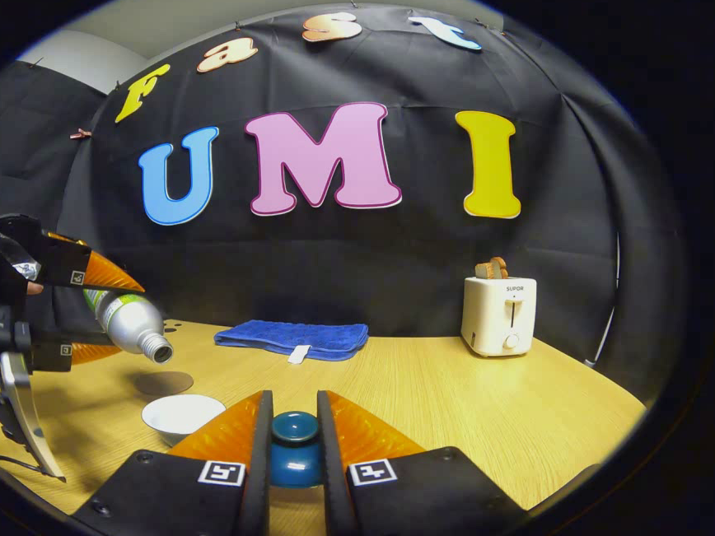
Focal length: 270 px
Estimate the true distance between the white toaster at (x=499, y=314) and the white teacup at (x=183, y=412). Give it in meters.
approx 0.476 meters
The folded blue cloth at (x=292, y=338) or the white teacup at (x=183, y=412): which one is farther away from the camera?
The folded blue cloth is further away.
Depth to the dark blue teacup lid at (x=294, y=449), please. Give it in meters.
The dark blue teacup lid at (x=294, y=449) sits about 0.083 meters away.
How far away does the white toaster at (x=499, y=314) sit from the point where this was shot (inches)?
Around 16.1 inches.
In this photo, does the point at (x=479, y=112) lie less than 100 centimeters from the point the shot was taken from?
yes
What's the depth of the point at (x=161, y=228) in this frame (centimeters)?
66.7 centimeters from the camera.
